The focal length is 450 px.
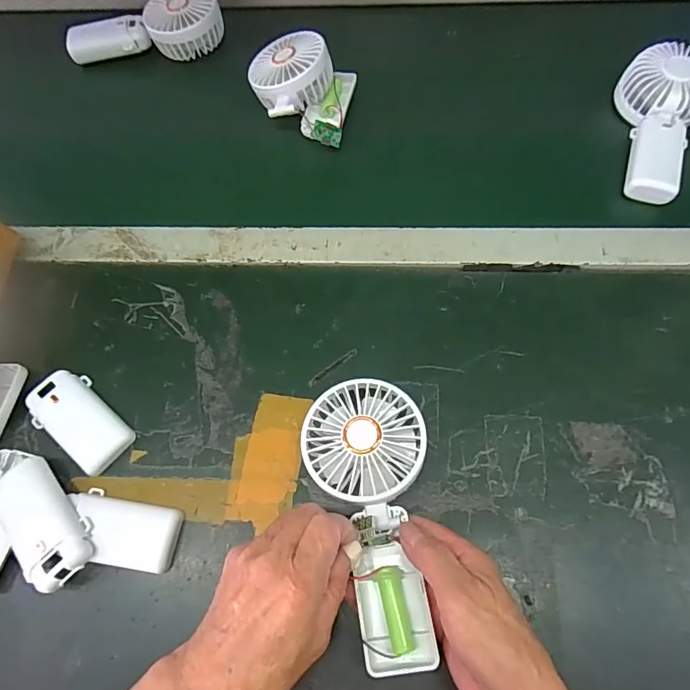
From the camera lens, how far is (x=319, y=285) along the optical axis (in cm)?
42.1

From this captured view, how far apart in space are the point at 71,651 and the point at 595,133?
641mm

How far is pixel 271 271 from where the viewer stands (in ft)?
1.402

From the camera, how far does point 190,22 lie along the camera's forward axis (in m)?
0.522

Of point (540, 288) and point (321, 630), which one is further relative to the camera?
point (540, 288)

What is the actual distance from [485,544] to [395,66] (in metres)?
0.506

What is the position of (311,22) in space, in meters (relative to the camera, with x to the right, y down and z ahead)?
(-0.040, -0.388, 0.547)

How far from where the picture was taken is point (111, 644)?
311 mm

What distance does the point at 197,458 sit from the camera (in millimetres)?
362

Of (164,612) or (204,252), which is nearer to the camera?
(164,612)

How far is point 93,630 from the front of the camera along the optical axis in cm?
31.4

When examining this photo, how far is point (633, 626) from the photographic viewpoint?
30.6 cm

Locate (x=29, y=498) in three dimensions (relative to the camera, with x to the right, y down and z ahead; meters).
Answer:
(-0.230, 0.112, 0.332)

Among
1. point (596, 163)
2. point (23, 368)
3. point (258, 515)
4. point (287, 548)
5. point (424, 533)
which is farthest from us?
point (596, 163)

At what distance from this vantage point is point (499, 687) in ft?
0.768

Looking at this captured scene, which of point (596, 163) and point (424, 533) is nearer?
point (424, 533)

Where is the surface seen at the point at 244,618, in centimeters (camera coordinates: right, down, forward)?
(-5.4, 14.7, 24.5)

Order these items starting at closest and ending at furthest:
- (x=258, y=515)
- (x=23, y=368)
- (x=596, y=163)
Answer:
(x=258, y=515), (x=23, y=368), (x=596, y=163)

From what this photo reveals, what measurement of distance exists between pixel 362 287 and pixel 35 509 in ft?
1.011

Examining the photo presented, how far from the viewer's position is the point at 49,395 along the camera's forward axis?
0.372 meters

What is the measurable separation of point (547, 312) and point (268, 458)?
27.0 centimetres

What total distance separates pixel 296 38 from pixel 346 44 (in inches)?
3.08

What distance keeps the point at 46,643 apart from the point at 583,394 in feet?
1.427
